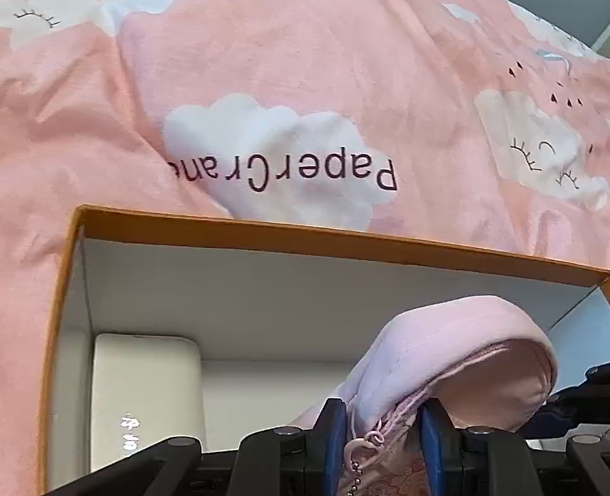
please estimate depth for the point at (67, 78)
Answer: about 30.4 cm
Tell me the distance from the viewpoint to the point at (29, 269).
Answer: about 23.8 cm
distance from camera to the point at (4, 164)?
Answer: about 26.5 cm
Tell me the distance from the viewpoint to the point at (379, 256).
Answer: about 21.8 cm
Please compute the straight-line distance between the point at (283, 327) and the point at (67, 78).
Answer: about 23.7 cm
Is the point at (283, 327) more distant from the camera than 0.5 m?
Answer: no
